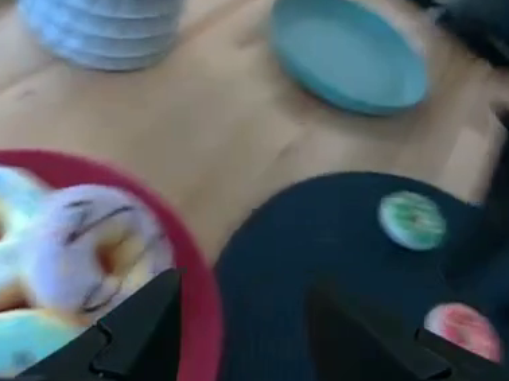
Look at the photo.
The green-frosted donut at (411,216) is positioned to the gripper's right.
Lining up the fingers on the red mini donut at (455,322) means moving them 0.158 m to the right and 0.114 m down.
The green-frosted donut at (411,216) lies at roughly 0.350 m from the camera.
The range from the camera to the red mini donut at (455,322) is 0.299 m.
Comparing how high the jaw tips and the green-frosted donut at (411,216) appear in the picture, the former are lower.
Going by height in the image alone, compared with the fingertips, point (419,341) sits lower.
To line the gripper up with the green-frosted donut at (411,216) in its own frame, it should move 0.150 m to the right and 0.062 m down.
